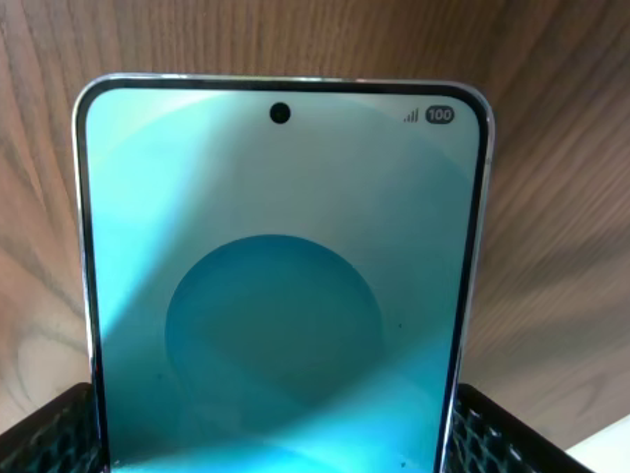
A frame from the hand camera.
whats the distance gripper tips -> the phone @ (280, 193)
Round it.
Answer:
~5 cm
